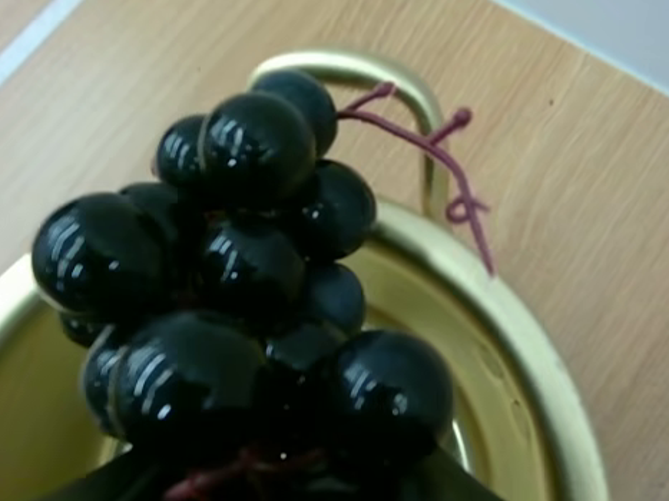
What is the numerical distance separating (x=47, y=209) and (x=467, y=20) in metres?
0.188

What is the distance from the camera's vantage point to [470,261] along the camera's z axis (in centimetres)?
12.2

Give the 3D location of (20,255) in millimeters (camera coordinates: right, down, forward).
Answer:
(-125, 2, 229)

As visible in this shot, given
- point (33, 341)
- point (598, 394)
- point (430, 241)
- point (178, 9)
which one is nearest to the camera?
point (430, 241)

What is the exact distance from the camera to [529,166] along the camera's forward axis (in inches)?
8.15

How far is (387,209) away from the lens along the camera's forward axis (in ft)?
0.423

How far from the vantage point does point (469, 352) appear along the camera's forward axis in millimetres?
122

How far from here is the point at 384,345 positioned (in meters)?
0.083

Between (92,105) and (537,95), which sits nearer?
(537,95)

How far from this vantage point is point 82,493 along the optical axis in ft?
0.250

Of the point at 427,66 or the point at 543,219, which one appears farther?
the point at 427,66

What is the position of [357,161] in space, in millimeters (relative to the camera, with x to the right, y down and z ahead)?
(9, -35, 218)

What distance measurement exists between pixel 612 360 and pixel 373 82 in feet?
0.417

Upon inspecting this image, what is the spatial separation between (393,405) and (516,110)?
168 millimetres

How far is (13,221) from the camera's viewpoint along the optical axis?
0.234m

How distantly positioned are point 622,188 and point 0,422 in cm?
20.9

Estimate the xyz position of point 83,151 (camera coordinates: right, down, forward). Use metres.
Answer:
(-0.104, -0.041, 0.239)

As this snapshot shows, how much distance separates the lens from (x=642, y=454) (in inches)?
6.74

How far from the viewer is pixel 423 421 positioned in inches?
3.13

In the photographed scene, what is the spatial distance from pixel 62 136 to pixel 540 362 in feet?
0.710

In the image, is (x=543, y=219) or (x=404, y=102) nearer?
(x=404, y=102)

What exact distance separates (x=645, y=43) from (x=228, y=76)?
0.549ft

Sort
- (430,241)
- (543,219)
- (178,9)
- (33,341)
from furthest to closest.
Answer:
1. (178,9)
2. (543,219)
3. (33,341)
4. (430,241)
